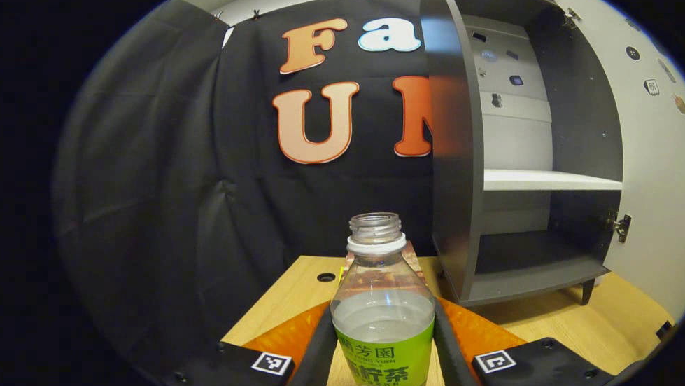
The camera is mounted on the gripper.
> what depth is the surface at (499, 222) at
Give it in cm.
The estimated depth of the surface at (499, 222) from the camera is 45.2 centimeters.
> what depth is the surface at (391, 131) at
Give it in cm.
The estimated depth of the surface at (391, 131) from the camera is 67.9 centimeters.
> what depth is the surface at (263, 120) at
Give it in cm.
The estimated depth of the surface at (263, 120) from the camera is 80.1 centimeters.
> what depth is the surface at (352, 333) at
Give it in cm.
The estimated depth of the surface at (352, 333) from the camera is 9.5 centimeters.
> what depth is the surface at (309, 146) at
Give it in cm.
The estimated depth of the surface at (309, 146) from the camera is 76.4 centimeters.
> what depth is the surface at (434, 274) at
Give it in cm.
The estimated depth of the surface at (434, 274) from the camera is 55.4 centimeters.
